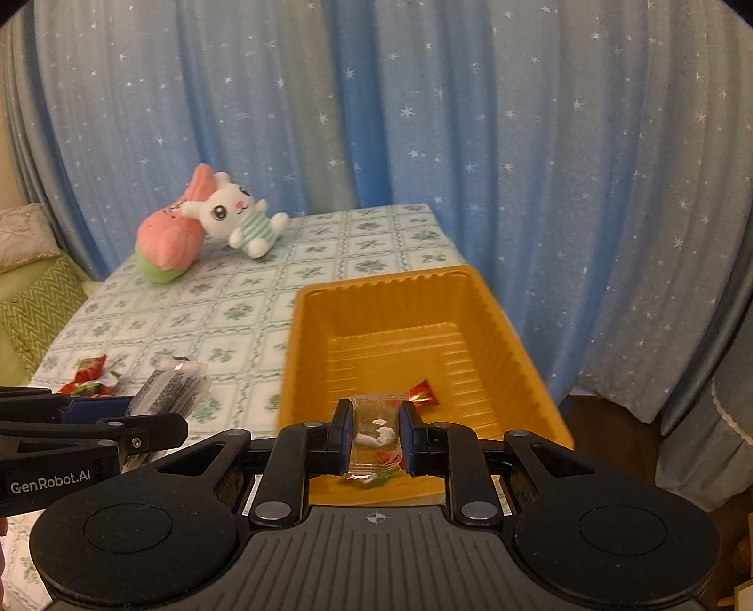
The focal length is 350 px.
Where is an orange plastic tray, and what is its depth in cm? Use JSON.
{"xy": [380, 333], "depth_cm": 43.2}
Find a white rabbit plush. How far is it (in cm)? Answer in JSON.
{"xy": [231, 215], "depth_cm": 58.2}
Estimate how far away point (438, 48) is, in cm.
56.4
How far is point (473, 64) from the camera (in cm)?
61.0
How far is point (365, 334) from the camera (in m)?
0.433
